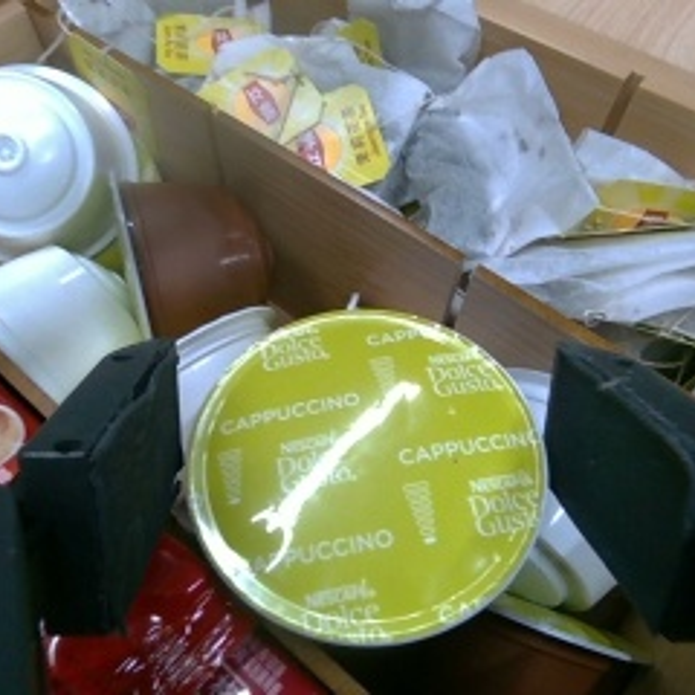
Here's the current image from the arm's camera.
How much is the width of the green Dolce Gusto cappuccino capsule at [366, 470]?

5.1 centimeters

